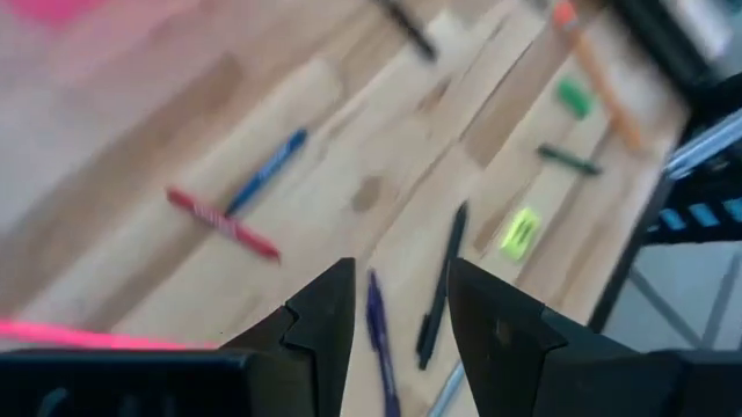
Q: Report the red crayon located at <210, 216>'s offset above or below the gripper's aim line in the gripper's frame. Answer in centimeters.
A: Move 3.7 cm down.
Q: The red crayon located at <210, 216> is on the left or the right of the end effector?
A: For the red crayon located at <210, 216>, it's left.
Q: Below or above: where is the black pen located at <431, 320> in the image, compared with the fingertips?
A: In the image, the black pen located at <431, 320> is below the fingertips.
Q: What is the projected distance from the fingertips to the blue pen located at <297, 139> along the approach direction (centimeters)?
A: Close to 19.7 cm.
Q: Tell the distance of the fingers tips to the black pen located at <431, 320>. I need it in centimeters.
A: I'd put it at 21.4 cm.
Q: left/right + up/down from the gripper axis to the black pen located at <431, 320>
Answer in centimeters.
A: The gripper should go 3.7 cm to the right and 13.4 cm down.
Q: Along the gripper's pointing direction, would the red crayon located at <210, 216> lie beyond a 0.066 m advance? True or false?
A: true
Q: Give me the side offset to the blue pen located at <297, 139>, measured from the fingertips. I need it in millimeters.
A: About 70 mm to the left.
